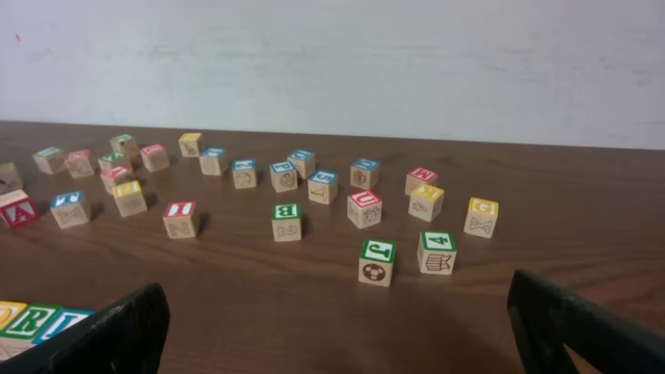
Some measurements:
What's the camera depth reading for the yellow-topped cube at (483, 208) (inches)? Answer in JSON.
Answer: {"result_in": 14.6}
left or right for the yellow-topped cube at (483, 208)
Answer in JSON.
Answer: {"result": "right"}
